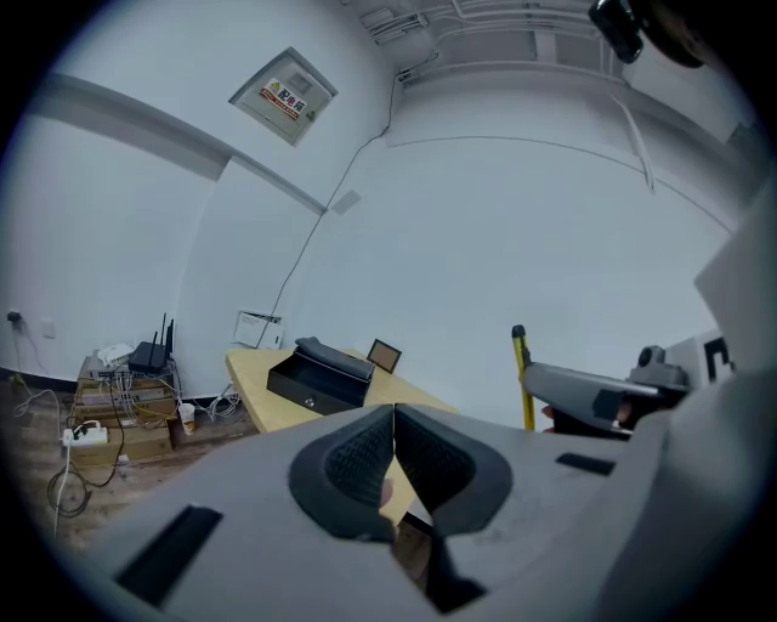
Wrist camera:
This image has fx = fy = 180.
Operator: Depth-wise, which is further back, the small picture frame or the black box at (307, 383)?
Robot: the small picture frame
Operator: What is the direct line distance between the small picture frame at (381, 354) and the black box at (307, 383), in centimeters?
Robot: approximately 40.6 cm
